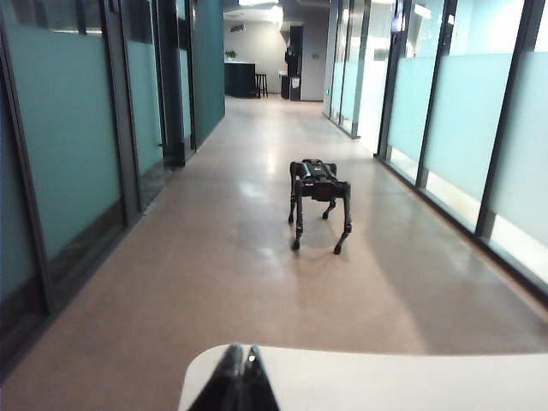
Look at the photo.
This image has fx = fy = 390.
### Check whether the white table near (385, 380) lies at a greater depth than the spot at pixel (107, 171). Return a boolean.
false

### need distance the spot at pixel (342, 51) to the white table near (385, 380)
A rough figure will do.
Around 5.54 meters.

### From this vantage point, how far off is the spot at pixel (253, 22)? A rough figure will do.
Roughly 6.26 meters.

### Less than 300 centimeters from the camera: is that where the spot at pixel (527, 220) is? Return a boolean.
true

